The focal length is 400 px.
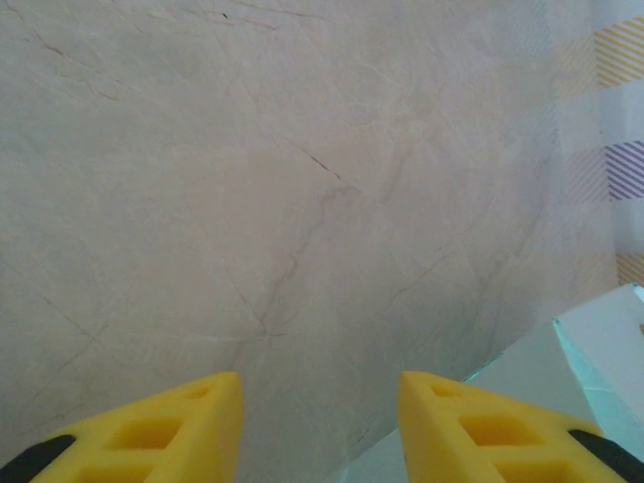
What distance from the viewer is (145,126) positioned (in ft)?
0.361

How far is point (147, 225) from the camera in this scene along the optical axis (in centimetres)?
10.9

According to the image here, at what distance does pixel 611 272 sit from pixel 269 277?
0.601m

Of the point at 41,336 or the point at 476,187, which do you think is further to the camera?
the point at 476,187

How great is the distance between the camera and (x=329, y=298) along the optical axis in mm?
158

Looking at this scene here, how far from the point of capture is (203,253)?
12.1 centimetres

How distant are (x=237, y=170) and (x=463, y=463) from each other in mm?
104

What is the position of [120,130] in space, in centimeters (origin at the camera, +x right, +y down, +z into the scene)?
(-5.3, -3.0, 10.6)

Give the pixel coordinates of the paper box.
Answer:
(564,372)

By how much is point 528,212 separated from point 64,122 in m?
0.329

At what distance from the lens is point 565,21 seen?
17.31 inches

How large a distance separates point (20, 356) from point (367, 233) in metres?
0.129

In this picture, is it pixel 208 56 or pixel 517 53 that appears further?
pixel 517 53

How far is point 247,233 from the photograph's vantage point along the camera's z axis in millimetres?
132

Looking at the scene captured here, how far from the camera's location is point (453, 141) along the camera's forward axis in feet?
0.782

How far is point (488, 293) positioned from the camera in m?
0.262

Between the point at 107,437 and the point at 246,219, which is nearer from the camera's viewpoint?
the point at 107,437

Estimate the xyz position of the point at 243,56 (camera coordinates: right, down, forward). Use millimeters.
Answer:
(-25, -64, 134)
